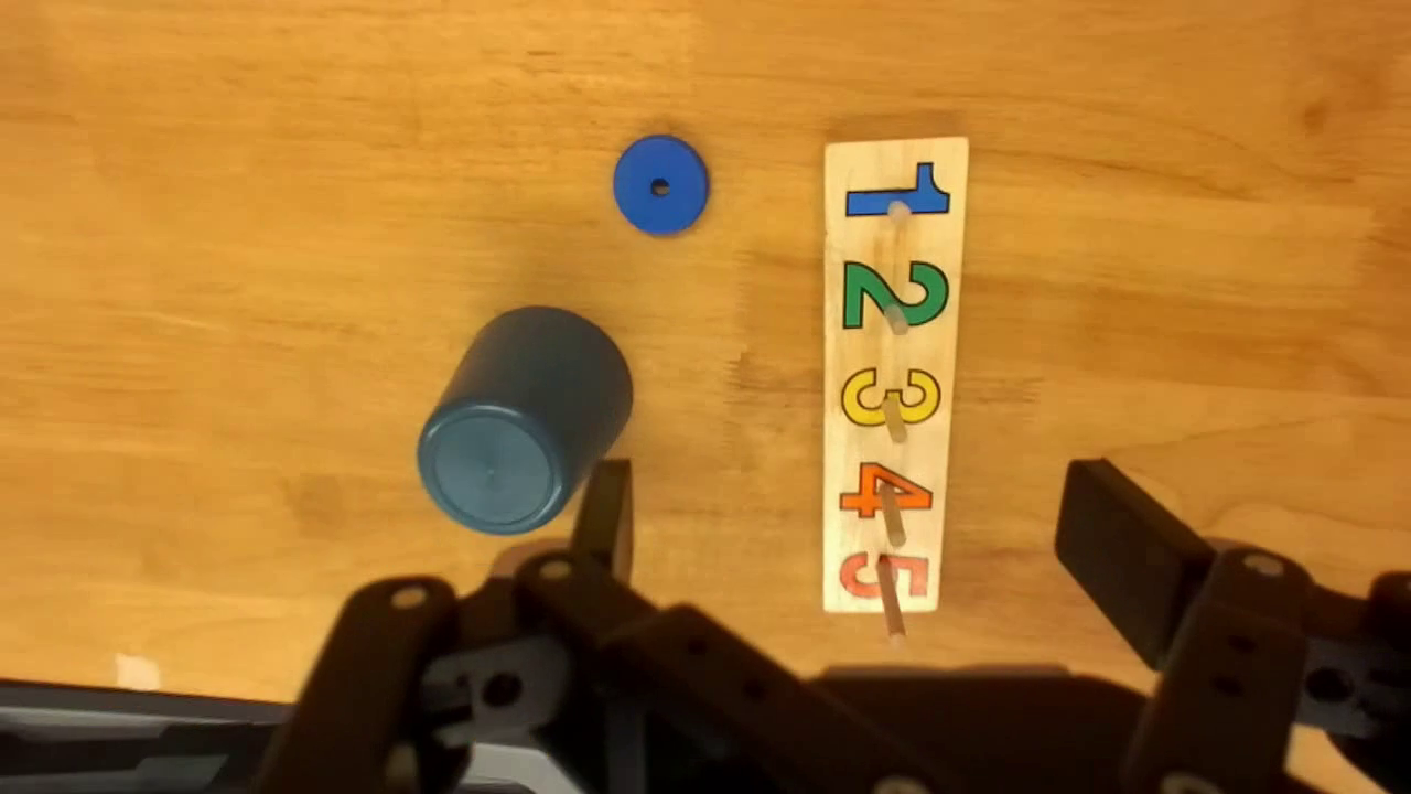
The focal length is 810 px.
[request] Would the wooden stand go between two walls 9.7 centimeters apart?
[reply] Yes
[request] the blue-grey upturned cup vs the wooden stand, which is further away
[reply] The wooden stand
